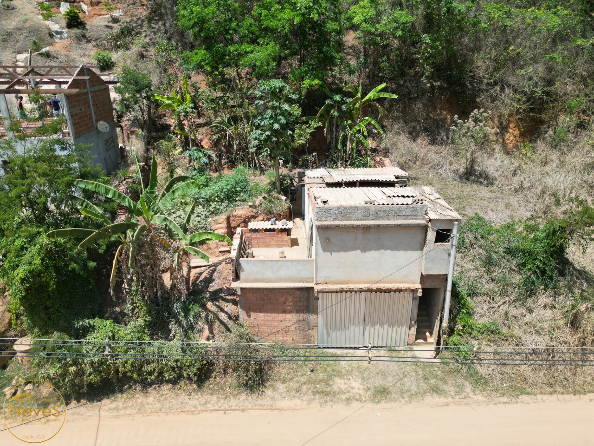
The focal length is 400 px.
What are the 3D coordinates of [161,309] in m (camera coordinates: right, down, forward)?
(-4.30, 2.73, 12.60)

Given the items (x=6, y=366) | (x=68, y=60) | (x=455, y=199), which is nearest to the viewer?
(x=6, y=366)

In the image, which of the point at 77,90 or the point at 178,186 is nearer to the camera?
the point at 178,186

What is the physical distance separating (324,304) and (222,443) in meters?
4.60

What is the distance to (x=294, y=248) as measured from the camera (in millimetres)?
13516

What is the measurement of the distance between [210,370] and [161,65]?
17.9 meters

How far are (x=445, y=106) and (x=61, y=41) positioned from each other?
24287 mm

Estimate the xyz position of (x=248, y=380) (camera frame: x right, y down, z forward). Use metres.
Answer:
(-1.42, 4.55, 11.52)

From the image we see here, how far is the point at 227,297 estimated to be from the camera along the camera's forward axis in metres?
12.9

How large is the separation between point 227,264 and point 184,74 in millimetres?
11776

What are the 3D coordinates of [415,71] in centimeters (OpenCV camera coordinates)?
(640, -818, 2147)

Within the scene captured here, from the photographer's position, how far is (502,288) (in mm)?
13555

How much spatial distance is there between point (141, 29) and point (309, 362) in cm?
2469

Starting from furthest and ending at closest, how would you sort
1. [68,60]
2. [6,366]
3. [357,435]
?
[68,60] → [6,366] → [357,435]

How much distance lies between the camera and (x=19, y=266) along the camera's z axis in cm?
1097

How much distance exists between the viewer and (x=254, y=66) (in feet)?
69.7

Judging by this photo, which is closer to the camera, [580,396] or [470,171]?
[580,396]

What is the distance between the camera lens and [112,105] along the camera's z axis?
20.2 m

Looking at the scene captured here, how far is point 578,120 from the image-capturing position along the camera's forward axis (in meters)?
19.4

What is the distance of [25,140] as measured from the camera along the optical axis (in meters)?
12.5

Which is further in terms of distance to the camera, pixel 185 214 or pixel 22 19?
pixel 22 19

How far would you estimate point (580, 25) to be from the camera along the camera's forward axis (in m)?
19.5

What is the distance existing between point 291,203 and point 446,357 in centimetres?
845
